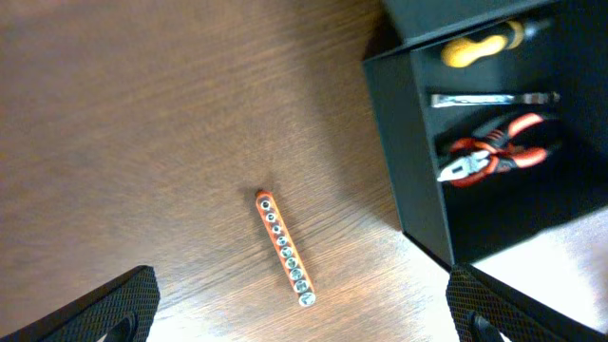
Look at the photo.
### If I'm looking through this camera, how far away is the spot at column 205, row 136? No need to be exact. Answer in a sentence.
Looking through the camera, the spot at column 205, row 136 is about 27 cm away.

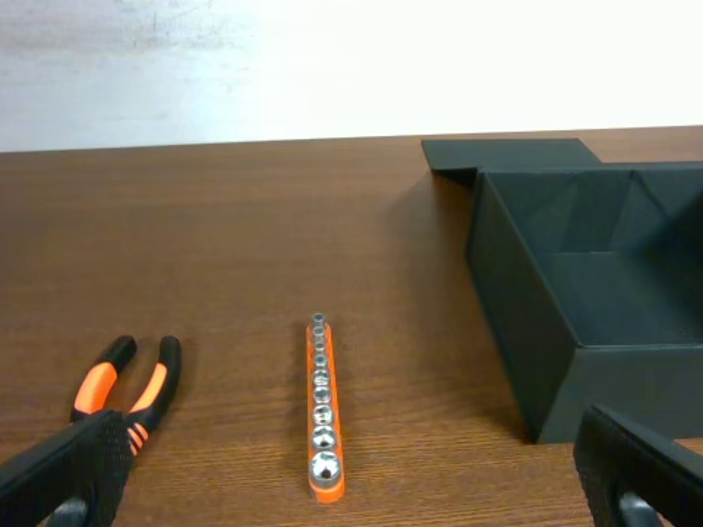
### If I'm looking through this camera, how far away is the spot at column 106, row 249? No need to be exact. Answer in a sentence.
Looking through the camera, the spot at column 106, row 249 is about 42 cm away.

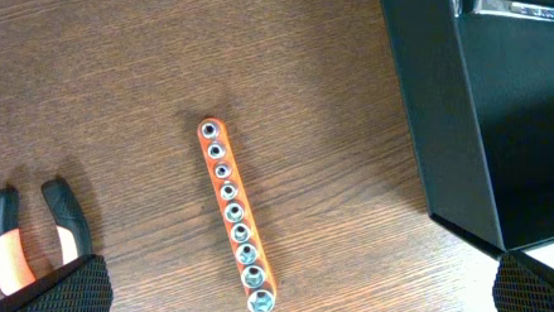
### If I'm looking through this camera, how far away is the spot at column 336, row 153? No need to be exact. Answer in a sentence.
Looking through the camera, the spot at column 336, row 153 is about 26 cm away.

